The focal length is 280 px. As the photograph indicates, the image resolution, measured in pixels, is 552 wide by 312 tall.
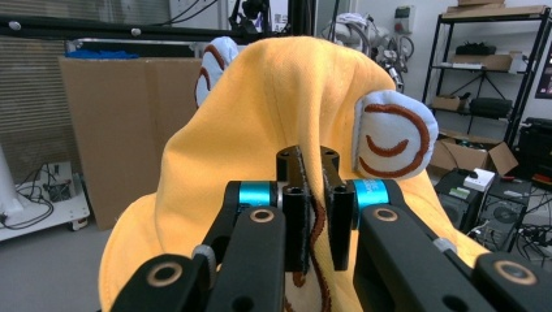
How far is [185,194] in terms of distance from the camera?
165 mm

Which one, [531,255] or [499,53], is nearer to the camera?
[531,255]

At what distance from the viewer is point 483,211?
4.527 feet

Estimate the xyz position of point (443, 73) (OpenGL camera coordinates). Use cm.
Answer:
(173.5, 85.3, -291.1)

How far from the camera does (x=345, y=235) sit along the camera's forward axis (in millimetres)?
84

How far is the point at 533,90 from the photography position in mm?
2341

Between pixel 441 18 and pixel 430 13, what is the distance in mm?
283

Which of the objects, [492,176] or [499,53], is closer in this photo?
[492,176]

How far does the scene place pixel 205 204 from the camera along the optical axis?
165 millimetres

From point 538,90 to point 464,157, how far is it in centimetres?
103.0

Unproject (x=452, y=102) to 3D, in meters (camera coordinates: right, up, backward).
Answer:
(1.660, 0.505, -2.642)

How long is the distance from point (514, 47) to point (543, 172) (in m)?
1.082

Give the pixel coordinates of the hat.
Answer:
[274,111]

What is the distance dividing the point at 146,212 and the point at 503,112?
3.008 metres

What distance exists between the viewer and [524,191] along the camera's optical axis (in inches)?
54.15

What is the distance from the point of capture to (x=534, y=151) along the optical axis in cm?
213.7

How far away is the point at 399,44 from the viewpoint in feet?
9.729

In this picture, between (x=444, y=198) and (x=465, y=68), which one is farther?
(x=465, y=68)
